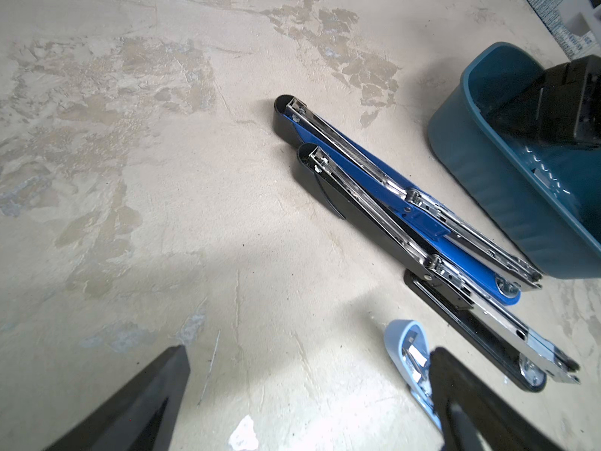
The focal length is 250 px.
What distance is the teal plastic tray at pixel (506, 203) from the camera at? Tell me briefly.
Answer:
It's 24.9 cm away.
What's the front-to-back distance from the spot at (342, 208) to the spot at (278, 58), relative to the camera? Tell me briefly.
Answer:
I'd say 5.4 cm.
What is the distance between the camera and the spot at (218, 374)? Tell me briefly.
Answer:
Roughly 16.7 cm.
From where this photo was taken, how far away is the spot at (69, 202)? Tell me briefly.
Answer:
Around 17.4 cm.
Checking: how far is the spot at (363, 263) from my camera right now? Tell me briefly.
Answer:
Close to 21.8 cm.
